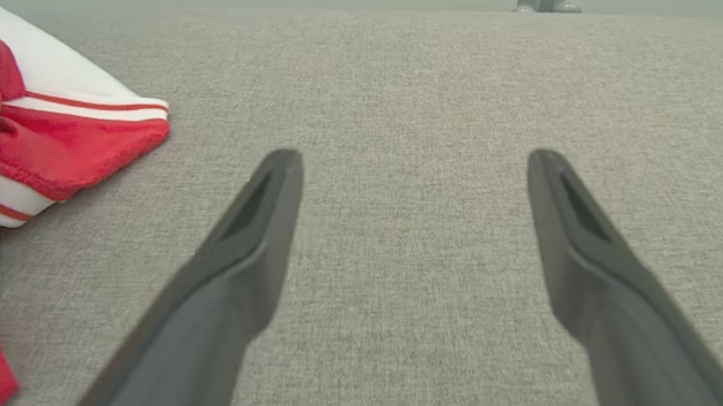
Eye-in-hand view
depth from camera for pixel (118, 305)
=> 220 mm
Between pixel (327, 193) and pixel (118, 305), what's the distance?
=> 94 mm
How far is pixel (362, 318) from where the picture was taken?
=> 211 mm
